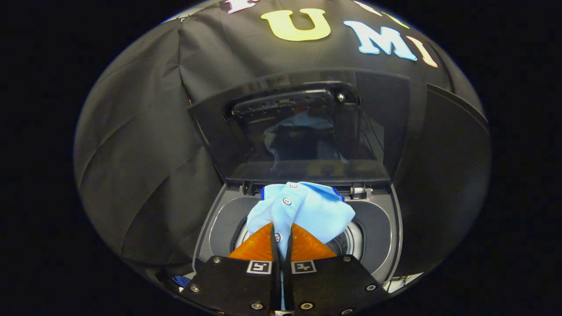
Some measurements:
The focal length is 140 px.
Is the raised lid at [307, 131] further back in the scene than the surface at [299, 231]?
Yep.

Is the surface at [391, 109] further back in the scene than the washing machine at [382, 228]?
Nope.

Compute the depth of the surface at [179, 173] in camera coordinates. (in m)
Approx. 0.535 meters.

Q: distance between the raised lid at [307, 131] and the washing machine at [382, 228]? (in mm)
Approx. 255 millimeters.

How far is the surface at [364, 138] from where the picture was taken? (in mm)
Approx. 207 millimeters.

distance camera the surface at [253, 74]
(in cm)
Approx. 52.3 centimeters.

